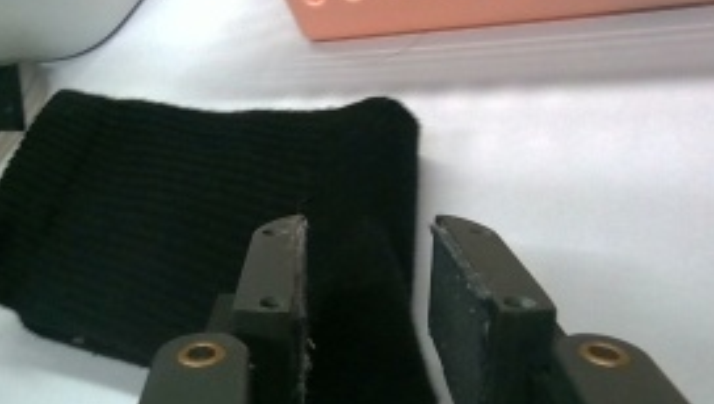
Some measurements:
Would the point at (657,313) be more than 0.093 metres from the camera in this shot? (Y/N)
Y

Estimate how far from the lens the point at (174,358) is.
0.06 metres

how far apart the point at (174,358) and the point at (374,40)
0.17 metres

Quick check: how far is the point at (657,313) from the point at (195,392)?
0.10 metres

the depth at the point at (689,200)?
0.14 metres

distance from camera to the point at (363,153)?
0.16 metres

